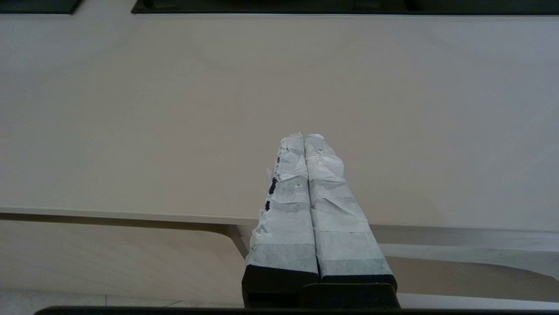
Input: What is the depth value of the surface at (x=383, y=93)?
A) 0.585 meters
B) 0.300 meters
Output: B) 0.300 meters
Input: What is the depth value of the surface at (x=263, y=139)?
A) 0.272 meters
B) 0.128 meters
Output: A) 0.272 meters
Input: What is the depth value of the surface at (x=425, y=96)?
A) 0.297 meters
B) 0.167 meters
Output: A) 0.297 meters
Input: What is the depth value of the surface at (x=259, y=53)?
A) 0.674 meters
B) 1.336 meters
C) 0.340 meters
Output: C) 0.340 meters
